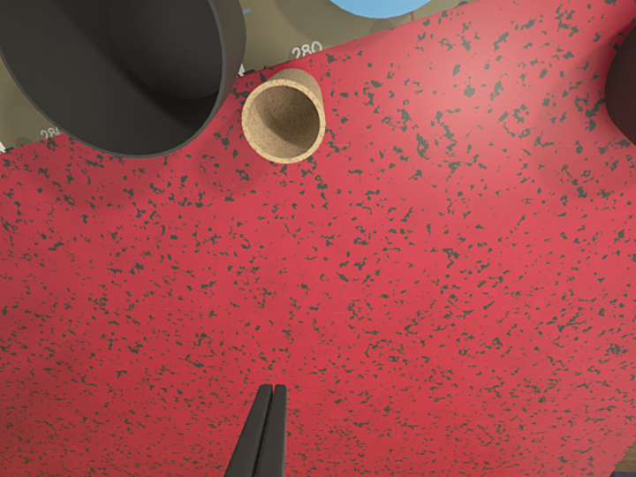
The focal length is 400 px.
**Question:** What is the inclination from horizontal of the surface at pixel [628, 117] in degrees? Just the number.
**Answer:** 86

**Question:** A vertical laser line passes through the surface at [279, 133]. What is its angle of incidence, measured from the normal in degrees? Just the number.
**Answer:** 86

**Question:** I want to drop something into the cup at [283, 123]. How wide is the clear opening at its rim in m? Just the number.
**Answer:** 0.04

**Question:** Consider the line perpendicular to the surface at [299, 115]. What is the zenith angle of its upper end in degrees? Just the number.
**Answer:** 0

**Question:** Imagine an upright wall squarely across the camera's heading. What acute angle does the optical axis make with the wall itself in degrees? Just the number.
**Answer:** 32

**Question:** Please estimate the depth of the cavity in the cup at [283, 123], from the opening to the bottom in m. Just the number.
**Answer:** 0.06

